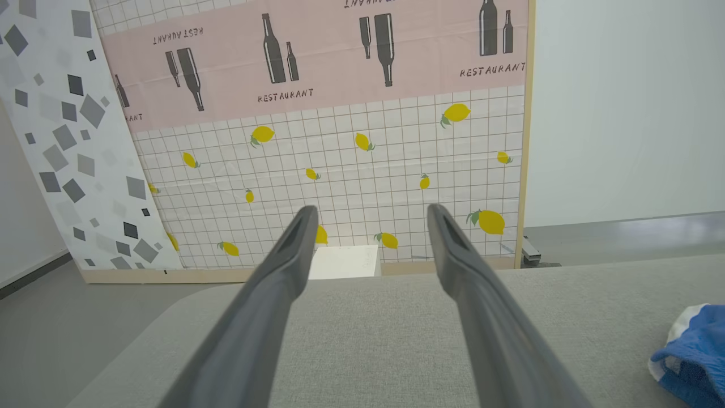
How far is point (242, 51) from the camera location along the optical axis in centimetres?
80.1

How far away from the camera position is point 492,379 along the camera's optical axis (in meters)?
0.065

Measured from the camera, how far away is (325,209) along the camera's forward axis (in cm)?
94.3

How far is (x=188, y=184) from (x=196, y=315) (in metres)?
0.690

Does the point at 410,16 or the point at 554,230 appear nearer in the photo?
the point at 410,16

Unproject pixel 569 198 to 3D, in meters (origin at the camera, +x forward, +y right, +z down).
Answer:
(1.007, 0.783, 0.018)

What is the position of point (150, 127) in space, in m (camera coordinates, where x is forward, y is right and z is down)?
(0.914, -0.693, -0.219)

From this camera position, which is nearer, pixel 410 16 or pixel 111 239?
pixel 410 16

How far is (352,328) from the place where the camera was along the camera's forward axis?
33.8 centimetres

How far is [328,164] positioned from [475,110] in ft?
1.520

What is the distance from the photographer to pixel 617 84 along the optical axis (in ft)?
2.839

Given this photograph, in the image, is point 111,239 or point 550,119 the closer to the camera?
point 550,119

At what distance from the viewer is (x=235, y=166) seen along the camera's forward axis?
36.57 inches

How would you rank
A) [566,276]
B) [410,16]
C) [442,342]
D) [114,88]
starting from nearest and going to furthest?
[442,342]
[566,276]
[410,16]
[114,88]

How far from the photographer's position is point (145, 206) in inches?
40.37

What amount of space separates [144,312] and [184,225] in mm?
354

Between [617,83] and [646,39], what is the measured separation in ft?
0.487

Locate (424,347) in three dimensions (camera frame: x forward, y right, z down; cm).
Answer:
(29.8, 7.2, 16.7)

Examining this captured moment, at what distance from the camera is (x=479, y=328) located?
7.5cm

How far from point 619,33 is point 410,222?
89.0 centimetres

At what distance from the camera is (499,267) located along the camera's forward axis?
0.936 metres

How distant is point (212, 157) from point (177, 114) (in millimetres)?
170

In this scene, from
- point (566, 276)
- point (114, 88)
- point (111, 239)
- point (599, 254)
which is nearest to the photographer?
point (566, 276)
